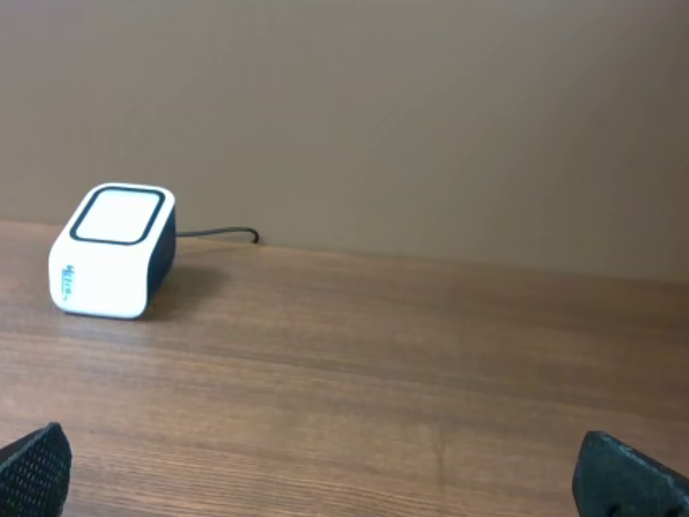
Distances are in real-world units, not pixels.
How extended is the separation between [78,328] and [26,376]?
0.229 ft

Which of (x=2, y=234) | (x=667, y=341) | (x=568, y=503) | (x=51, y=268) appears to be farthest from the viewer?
(x=2, y=234)

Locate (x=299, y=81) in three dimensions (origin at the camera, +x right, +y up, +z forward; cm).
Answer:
(-4.9, 18.9, 56.2)

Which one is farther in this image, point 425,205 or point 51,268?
point 425,205

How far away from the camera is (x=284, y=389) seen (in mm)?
398

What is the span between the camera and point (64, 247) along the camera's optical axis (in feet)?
1.475

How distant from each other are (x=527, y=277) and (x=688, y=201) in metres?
0.193

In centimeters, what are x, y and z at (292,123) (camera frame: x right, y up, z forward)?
(-5.8, 14.9, 58.1)

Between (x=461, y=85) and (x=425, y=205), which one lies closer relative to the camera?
(x=461, y=85)

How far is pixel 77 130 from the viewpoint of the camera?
59.4cm

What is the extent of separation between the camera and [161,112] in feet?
1.908

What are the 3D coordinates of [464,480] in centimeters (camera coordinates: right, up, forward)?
(7.6, -14.1, 33.4)

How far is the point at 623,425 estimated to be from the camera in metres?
0.398

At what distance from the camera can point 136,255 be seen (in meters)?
0.451

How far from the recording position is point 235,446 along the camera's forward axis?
0.339 m

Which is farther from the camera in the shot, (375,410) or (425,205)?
(425,205)

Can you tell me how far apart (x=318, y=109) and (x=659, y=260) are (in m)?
0.436

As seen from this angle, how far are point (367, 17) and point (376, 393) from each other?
0.370 m

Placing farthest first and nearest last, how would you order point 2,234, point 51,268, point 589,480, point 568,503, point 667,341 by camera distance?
point 2,234
point 667,341
point 51,268
point 568,503
point 589,480

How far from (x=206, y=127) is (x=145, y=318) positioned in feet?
0.771

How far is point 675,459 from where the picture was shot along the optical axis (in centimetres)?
37.1

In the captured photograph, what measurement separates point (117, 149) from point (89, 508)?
431 mm

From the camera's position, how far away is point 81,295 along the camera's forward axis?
17.81 inches
